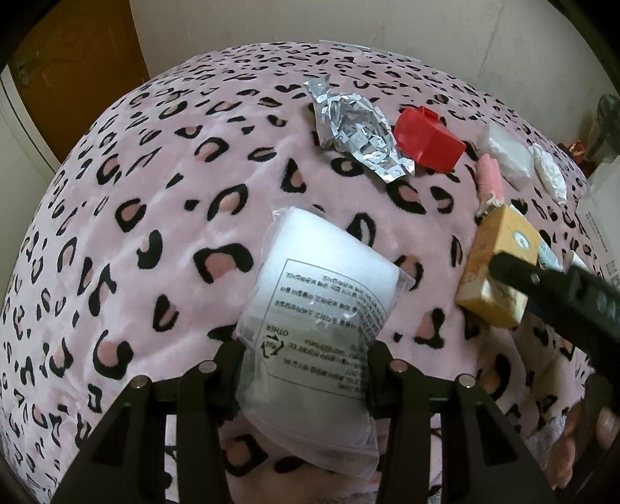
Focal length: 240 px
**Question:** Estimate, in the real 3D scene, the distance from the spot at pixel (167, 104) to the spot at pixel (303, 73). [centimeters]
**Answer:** 19.9 centimetres

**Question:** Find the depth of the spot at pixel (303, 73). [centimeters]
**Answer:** 27.6 centimetres

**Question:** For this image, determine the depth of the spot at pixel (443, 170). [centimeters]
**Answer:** 18.6 centimetres

